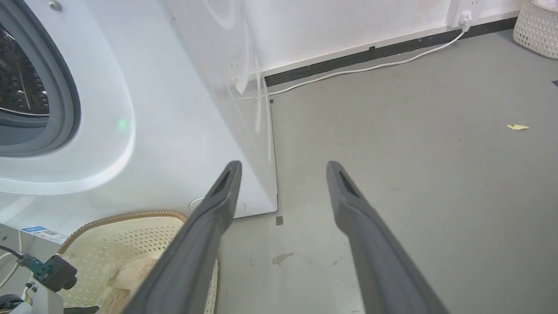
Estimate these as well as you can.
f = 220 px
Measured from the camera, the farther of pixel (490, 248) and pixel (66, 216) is pixel (66, 216).
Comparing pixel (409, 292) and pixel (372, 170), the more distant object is pixel (372, 170).
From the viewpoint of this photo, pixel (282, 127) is 67.3 cm away.
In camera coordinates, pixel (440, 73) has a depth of 64.4 cm.
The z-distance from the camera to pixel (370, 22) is 66.5 cm.
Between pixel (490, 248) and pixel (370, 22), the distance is 66.8 cm.
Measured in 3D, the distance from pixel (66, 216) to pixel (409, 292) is 60.2 cm.
